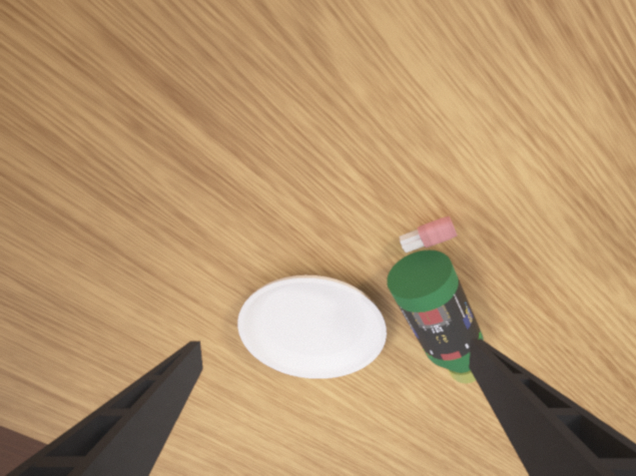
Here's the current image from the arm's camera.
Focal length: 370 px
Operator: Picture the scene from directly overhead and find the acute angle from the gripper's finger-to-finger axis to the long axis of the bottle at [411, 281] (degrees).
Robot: 64°
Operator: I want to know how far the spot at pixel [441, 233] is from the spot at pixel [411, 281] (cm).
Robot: 4.1cm
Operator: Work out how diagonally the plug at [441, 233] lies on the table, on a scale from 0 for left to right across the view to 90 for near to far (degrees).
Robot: 29°
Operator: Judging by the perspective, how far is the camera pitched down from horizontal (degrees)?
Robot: 54°
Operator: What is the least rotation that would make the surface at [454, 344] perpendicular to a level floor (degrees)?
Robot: 80°
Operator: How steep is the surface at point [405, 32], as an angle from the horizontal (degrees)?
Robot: 0°
